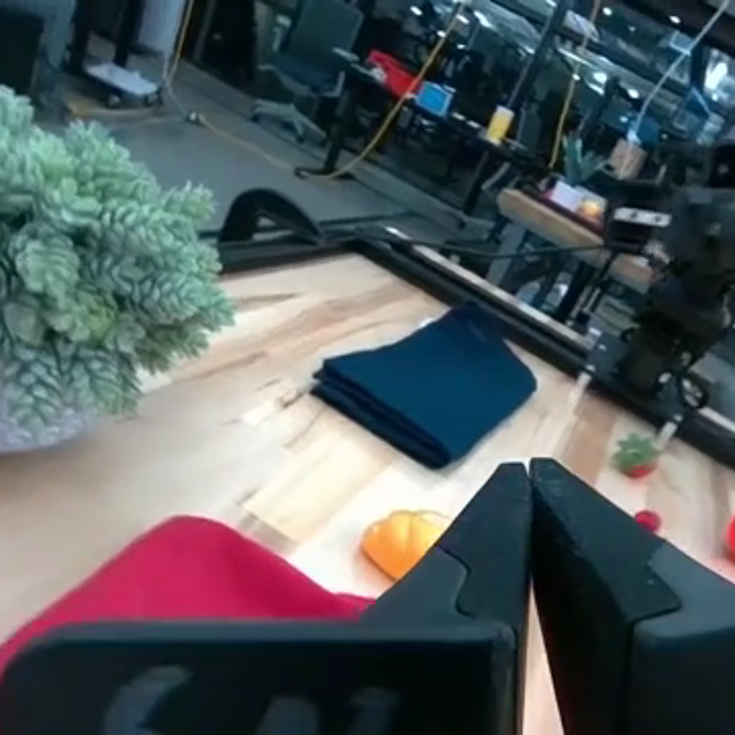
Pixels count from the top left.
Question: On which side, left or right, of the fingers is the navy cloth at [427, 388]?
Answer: left

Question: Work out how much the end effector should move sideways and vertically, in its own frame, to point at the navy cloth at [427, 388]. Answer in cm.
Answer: left 4.0 cm and down 13.4 cm

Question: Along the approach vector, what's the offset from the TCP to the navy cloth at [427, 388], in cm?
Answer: approximately 39.1 cm

